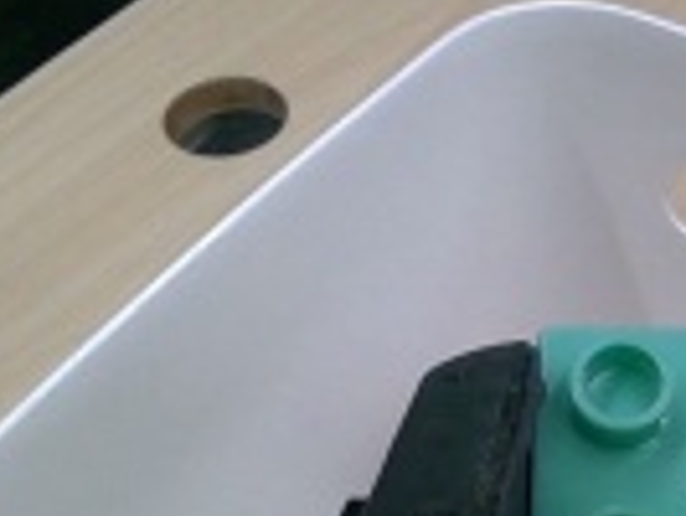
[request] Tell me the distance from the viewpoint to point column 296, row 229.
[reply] 246 millimetres
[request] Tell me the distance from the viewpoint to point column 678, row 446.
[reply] 102 millimetres
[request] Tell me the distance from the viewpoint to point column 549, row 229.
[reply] 307 millimetres
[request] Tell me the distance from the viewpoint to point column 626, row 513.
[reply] 93 millimetres
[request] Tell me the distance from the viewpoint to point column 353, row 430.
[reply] 300 millimetres
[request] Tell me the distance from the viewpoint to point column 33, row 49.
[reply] 1594 millimetres
